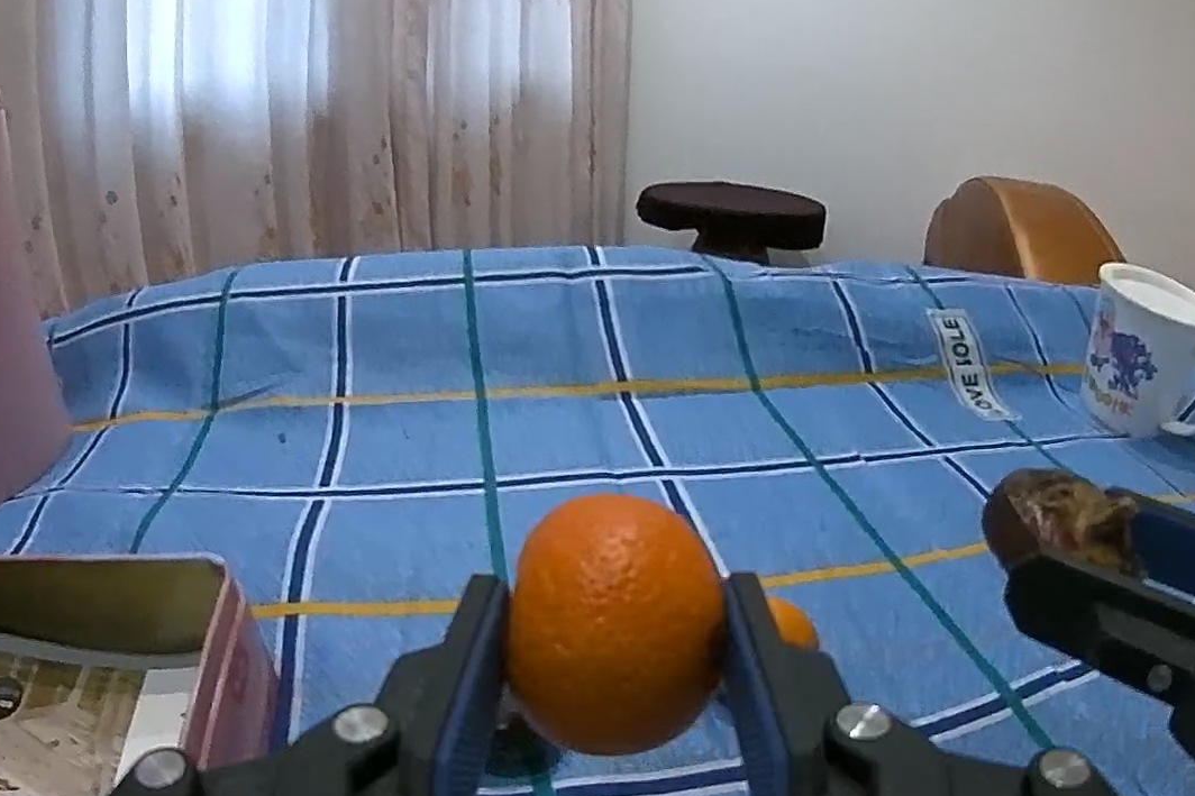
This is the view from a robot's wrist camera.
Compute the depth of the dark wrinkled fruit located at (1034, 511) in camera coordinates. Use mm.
122
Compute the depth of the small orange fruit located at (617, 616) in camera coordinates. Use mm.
99
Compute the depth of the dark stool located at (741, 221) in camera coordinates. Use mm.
1966
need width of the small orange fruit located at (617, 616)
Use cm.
3.4
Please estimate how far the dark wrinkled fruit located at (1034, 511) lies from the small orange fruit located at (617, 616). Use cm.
9.1
